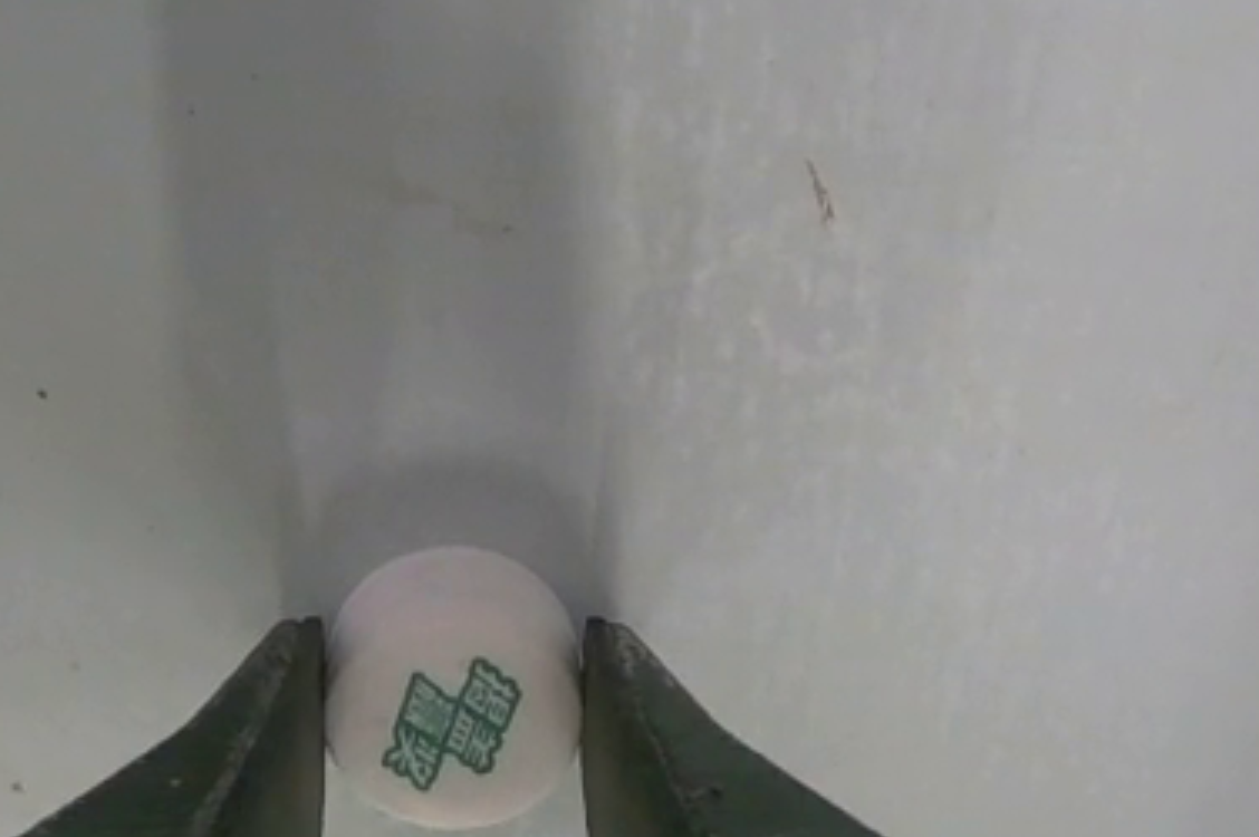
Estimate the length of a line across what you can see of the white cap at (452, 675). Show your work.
True size ~ 3.1 cm
Endpoints: (452, 547), (452, 828)
Size in pixels = 828 - 547 = 281 px
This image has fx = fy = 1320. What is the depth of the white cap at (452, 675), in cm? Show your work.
Distance = focal length * true size / size in pixels = 1320 * 3.1 / 281 = 14.6 cm
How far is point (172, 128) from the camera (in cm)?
13.0
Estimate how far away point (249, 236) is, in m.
0.13
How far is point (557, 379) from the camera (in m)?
0.14
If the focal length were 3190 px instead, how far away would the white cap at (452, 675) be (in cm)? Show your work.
Distance = focal length * true size / size in pixels = 3190 * 3.1 / 281 = 35.2 cm
